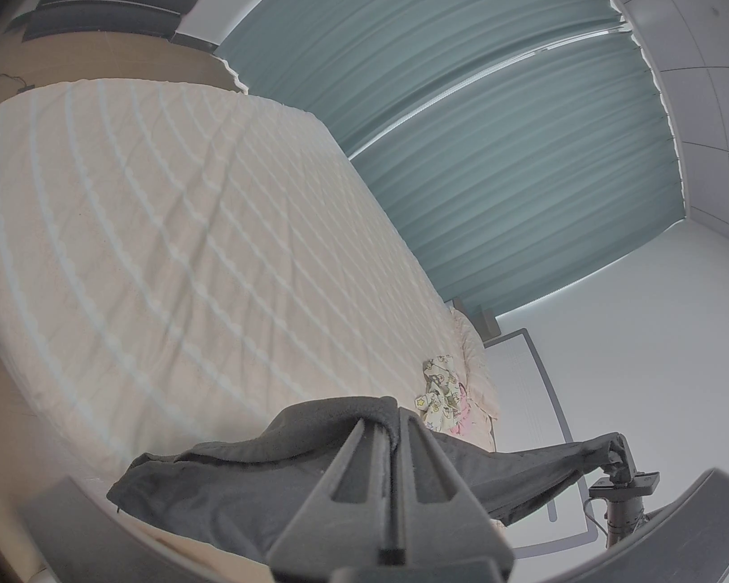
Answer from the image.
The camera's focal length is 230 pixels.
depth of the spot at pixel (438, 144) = 4.4 ft
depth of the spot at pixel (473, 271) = 5.8 ft
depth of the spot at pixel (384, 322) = 2.5 ft
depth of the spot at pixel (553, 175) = 4.0 ft
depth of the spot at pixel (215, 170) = 1.4 ft
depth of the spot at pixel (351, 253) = 2.5 ft
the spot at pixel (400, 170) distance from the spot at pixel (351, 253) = 3.5 ft
